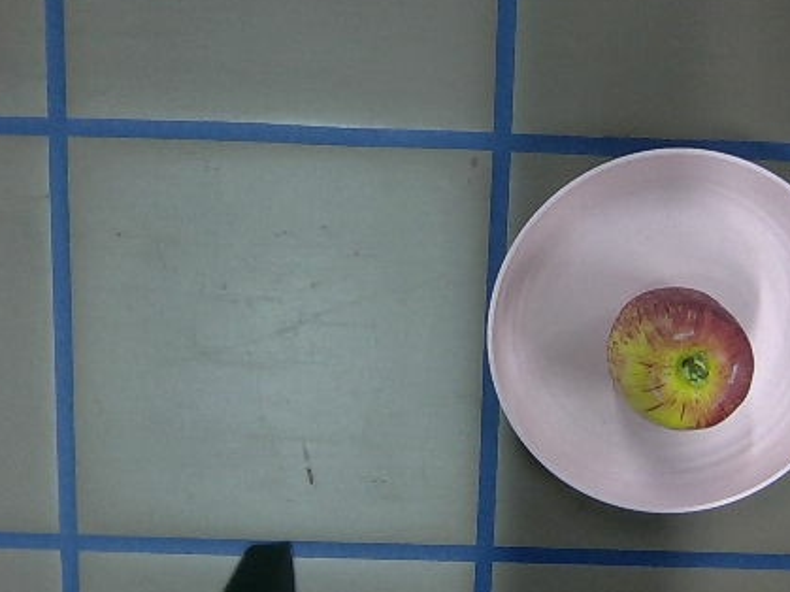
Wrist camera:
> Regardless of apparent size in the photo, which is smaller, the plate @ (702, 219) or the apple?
the apple
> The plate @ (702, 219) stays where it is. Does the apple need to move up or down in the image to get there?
up
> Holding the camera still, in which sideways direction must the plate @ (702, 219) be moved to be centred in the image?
left
